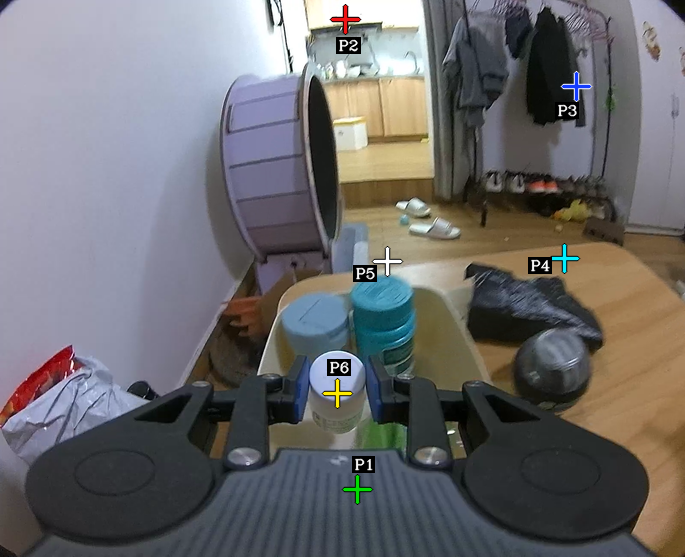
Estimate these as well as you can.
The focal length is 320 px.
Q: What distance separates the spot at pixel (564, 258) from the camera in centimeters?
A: 38.7 centimeters.
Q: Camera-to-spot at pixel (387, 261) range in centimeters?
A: 144.2 centimeters.
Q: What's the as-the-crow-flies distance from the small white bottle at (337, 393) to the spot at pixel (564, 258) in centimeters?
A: 43.6 centimeters.
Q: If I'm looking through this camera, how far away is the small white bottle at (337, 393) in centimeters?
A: 12.6 centimeters.
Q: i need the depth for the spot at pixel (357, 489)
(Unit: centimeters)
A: 5.1 centimeters.
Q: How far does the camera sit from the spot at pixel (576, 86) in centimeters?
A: 103.9 centimeters.
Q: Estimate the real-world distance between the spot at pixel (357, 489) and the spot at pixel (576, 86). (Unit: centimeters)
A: 191.4 centimeters.
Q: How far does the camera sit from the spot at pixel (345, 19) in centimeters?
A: 255.1 centimeters.
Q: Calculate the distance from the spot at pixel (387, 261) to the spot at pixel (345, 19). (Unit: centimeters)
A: 302.0 centimeters.
